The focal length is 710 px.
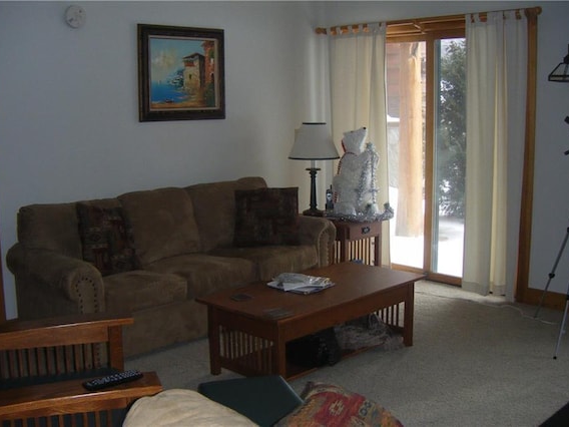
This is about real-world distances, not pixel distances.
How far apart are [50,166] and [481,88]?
3108 millimetres

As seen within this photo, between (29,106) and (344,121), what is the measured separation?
2.70 metres

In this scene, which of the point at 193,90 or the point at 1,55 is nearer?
the point at 1,55

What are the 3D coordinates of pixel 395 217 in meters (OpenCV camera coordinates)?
(0.95, 0.03, 6.13)

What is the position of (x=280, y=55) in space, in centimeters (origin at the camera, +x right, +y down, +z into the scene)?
(-3, -135, 612)

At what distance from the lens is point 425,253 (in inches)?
234

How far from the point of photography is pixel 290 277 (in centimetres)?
407

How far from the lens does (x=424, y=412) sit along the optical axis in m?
3.45

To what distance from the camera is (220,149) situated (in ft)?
18.8

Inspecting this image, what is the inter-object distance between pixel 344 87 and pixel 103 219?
2609 mm

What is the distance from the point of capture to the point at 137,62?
5.09m

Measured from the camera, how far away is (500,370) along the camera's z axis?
3985 mm

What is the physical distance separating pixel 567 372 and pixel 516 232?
4.71ft

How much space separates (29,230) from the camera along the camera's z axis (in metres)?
4.31

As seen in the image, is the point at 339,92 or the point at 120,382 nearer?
the point at 120,382

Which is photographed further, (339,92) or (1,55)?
(339,92)

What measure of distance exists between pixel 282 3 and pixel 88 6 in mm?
1871

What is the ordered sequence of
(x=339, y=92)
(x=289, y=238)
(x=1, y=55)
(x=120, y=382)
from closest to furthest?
(x=120, y=382) < (x=1, y=55) < (x=289, y=238) < (x=339, y=92)

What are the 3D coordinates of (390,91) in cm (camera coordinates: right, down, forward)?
(90, -103, 604)

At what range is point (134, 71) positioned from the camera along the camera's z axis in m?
5.09

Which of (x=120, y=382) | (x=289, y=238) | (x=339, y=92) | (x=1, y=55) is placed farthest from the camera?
(x=339, y=92)

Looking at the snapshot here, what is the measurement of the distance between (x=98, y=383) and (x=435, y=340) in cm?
265

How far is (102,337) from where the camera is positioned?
2.93m
